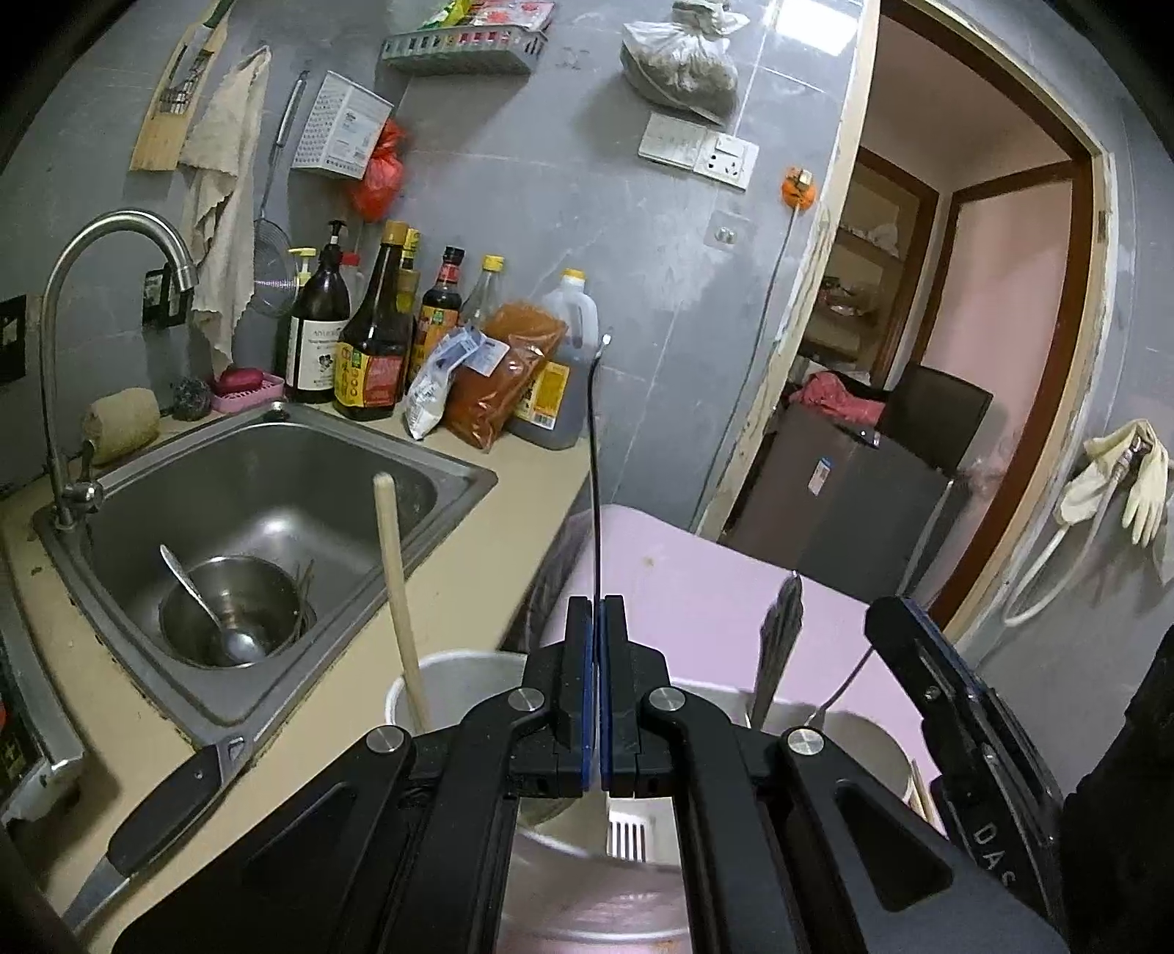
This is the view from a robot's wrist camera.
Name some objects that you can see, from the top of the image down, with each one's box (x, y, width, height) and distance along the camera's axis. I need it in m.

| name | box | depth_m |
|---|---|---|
| dark sauce bottle | [334, 221, 79, 199] | 0.501 |
| dark sauce bottle | [408, 247, 56, 135] | 0.611 |
| plastic jug | [506, 269, 93, 181] | 0.611 |
| brown powder bag | [442, 302, 124, 149] | 0.565 |
| wooden stick | [373, 473, 60, 260] | 0.093 |
| metal spoon | [159, 544, 107, 122] | 0.341 |
| metal bowl | [159, 556, 146, 113] | 0.385 |

